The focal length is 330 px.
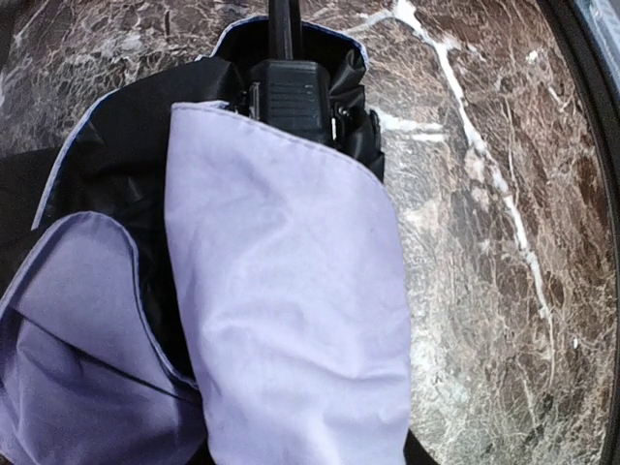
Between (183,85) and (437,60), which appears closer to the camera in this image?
(183,85)

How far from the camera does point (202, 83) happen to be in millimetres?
77

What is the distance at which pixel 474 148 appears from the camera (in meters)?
0.126

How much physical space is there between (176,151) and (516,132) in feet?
0.483

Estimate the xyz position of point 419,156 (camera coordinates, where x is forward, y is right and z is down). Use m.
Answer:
(0.124, 0.047, -0.031)

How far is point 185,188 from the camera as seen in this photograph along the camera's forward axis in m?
0.058

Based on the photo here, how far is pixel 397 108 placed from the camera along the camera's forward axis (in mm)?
126

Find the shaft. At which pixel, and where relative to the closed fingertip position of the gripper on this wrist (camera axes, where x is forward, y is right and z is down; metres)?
(282, 24), offset (-0.016, -0.008, -0.109)

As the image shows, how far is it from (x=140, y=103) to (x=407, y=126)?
9.9 centimetres

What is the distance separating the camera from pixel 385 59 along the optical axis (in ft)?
0.423

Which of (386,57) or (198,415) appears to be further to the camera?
(386,57)

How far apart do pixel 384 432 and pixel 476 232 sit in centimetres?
9.7

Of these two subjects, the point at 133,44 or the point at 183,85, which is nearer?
the point at 183,85

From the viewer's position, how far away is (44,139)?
115 mm

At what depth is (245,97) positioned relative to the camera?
0.071 meters

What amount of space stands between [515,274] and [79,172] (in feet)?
0.530

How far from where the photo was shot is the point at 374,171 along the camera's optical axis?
80 mm

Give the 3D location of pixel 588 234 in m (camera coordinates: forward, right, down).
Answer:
(0.127, 0.147, 0.000)
